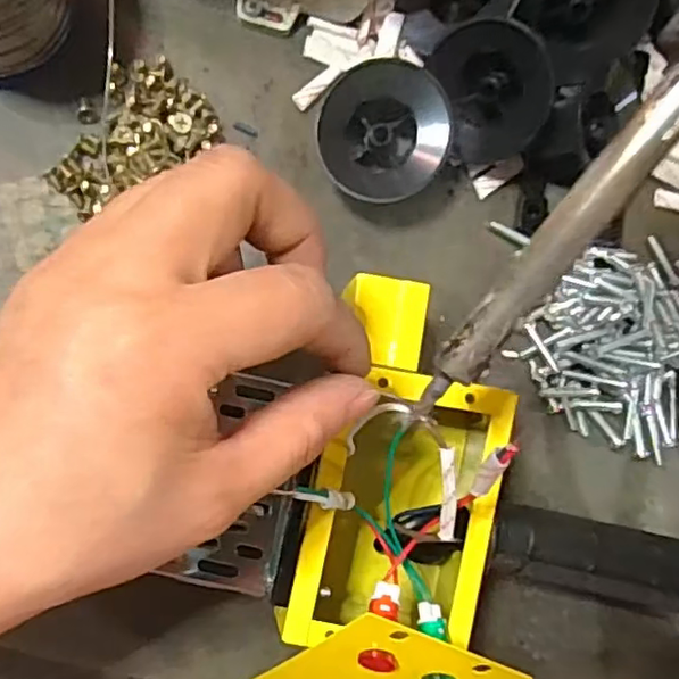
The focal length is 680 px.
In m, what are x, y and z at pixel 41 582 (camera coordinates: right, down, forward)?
(-0.066, 0.054, 0.134)

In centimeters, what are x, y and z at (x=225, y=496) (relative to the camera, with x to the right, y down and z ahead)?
(-2.8, 3.8, 15.5)

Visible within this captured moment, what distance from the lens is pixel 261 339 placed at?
149 millimetres

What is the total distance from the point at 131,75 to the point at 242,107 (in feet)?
0.148

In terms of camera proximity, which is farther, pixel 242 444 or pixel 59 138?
pixel 59 138

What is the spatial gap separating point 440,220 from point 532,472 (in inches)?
4.31

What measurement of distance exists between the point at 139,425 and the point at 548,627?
0.711ft

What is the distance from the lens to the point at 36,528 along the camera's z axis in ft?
0.430

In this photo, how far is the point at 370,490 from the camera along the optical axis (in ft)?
0.881

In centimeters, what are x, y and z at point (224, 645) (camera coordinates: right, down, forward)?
(-4.5, 12.1, 24.7)

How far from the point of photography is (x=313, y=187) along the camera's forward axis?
11.20 inches

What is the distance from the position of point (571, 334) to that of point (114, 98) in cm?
20.3

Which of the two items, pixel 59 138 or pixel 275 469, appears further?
pixel 59 138

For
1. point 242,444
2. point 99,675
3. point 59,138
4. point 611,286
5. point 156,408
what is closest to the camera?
point 156,408

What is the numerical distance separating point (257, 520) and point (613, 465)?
0.494ft

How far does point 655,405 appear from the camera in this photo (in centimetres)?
29.8

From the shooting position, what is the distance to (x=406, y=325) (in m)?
0.242

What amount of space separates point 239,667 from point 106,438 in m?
0.159

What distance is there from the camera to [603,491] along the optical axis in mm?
292

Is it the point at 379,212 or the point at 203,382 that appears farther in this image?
the point at 379,212

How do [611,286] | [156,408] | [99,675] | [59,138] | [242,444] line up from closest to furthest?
[156,408] < [242,444] < [99,675] < [59,138] < [611,286]

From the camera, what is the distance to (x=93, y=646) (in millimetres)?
233

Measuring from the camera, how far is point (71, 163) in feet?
0.852
